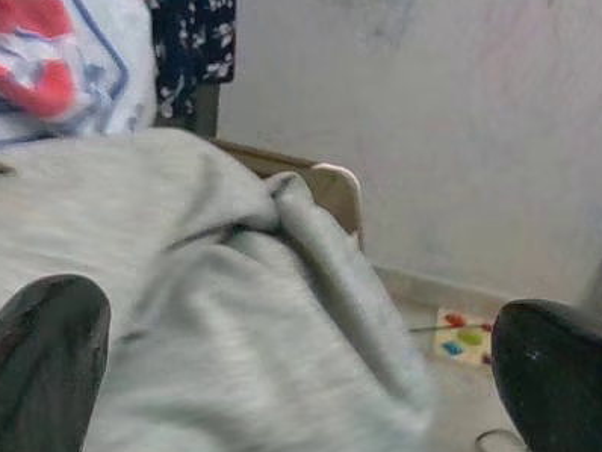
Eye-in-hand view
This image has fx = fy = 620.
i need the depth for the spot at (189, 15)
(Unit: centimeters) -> 92.3 centimeters.
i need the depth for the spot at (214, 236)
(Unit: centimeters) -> 21.4 centimeters.
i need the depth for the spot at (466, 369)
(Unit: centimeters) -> 132.5 centimeters.
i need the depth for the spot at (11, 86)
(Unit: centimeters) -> 21.5 centimeters.
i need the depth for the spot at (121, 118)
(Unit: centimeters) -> 28.0 centimeters.
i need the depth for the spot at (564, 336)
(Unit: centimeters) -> 8.8 centimeters.
